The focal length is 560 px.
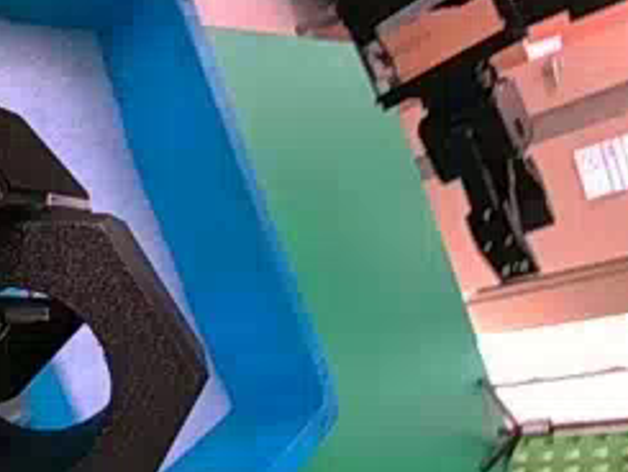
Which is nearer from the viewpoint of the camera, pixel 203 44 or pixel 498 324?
pixel 203 44

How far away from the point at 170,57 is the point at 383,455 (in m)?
0.534

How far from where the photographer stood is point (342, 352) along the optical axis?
0.678m

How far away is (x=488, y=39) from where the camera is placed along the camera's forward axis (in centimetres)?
34.5

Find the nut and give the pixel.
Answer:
[149,352]

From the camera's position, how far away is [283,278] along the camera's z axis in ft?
1.399

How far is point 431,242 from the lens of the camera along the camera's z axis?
107.3 centimetres

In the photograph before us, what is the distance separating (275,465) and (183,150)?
24.2 centimetres

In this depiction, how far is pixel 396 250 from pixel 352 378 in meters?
0.289

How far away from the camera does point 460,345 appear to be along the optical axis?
1.054 m

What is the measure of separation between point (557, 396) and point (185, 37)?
5.350 ft

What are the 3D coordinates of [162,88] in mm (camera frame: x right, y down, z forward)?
(-116, -113, 427)

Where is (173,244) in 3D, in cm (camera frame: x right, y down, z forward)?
(-11.7, 0.8, 45.7)

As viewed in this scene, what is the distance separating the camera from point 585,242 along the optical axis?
238.4 centimetres

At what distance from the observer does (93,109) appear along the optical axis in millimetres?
426

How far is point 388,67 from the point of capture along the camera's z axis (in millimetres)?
400

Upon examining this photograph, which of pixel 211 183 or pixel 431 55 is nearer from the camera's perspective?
pixel 211 183

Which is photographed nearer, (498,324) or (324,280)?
(324,280)
